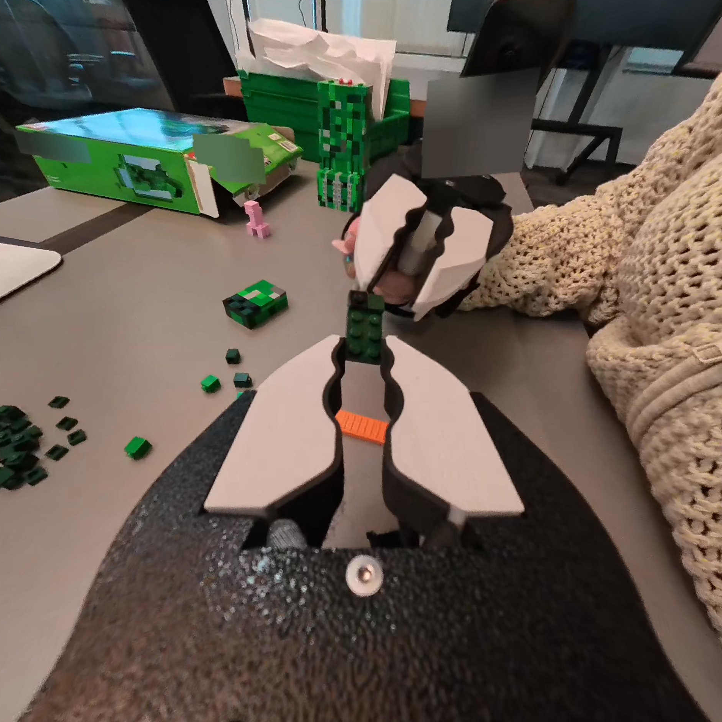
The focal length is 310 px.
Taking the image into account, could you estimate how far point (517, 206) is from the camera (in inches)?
21.07

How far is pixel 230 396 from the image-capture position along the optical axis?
0.227 metres

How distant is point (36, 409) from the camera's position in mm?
209

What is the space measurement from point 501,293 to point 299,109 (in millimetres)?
566

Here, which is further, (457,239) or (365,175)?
(365,175)

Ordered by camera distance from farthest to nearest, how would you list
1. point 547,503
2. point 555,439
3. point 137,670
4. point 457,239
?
point 555,439 → point 457,239 → point 547,503 → point 137,670

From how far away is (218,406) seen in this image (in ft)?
0.720

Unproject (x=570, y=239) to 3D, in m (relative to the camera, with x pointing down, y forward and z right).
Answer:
(-0.113, 0.287, 0.195)

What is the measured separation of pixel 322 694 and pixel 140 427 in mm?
219

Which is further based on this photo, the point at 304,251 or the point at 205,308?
the point at 304,251

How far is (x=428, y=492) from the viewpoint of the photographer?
0.066 m

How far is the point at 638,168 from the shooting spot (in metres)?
0.270

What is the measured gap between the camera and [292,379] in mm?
100

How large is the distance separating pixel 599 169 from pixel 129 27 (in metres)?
4.770

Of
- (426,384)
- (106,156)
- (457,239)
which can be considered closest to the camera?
(426,384)

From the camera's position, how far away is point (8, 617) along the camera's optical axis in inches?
5.37

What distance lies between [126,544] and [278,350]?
0.211 meters

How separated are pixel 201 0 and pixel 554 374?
1.826m

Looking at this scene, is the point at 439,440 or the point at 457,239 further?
the point at 457,239

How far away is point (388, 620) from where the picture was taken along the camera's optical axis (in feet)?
0.146

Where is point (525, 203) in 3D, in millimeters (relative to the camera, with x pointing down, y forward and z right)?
(-280, 546, 291)

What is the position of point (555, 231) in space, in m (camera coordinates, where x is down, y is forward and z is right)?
(-0.120, 0.286, 0.180)

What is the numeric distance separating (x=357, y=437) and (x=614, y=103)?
14.497 ft
